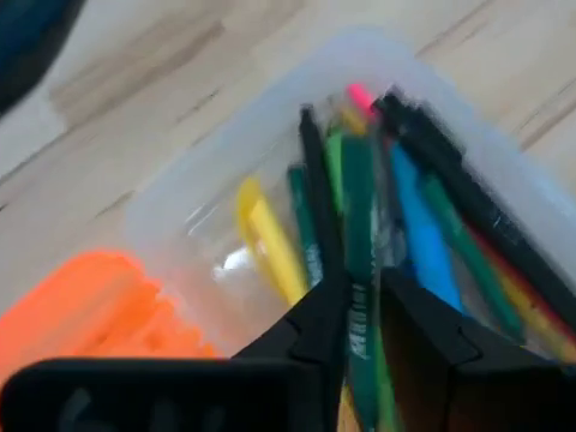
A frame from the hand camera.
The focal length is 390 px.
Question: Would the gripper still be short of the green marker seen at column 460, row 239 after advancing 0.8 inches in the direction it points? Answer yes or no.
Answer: Yes.

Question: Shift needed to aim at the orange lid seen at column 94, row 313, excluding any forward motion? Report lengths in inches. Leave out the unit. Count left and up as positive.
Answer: (4.2, -1.4)

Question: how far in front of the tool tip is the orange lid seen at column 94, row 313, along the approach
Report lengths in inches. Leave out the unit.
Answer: 1.6

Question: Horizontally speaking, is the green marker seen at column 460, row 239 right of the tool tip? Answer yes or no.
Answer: Yes.

